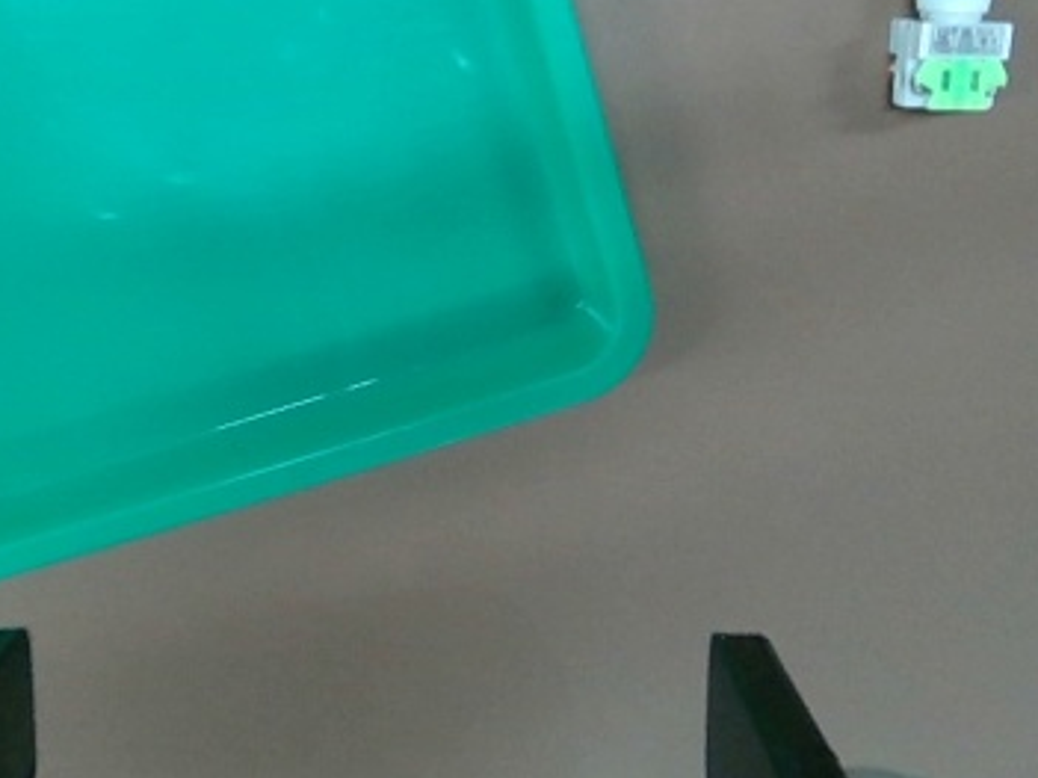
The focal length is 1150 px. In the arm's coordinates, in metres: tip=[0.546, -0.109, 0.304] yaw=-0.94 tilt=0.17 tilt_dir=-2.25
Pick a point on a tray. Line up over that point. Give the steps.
Tray: at (152, 167)
Going straight down, the gripper lands at: (386, 188)
Error right in the image ≈ -0.093 m
Error up in the image ≈ 0.012 m
Image right, in the arm's axes = (cos(yaw), sin(yaw)) = (cos(-0.94), sin(-0.94)) = (0.590, -0.808)
Image up, in the arm's axes = (-sin(yaw), cos(yaw)) = (0.808, 0.590)
Move = error right × image right + error up × image up = -0.093 × (0.590, -0.808) + 0.012 × (0.808, 0.590) = (-0.045, 0.082) m
New position = tip + move = (0.546, -0.109) + (-0.045, 0.082) = (0.501, -0.027) m
Length of the move = √((-0.045)² + 0.082²) = 0.094 m
Lined up already (within 0.02 m)? 0.094 ≥ 0.02, so no
